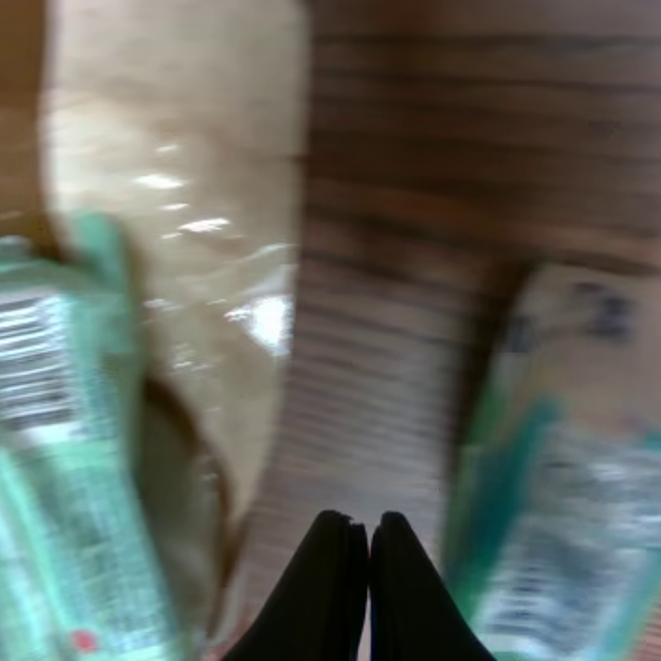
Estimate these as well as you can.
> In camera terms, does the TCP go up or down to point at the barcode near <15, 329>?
In the wrist camera frame, the gripper points at the barcode near <15, 329> by going up.
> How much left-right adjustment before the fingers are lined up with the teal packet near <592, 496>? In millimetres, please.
The left-right offset of the teal packet near <592, 496> with respect to the end effector is 29 mm right.
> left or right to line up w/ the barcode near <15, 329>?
Horizontally, the barcode near <15, 329> is offset from the gripper to the left.
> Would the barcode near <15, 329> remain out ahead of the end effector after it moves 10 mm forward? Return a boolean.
True
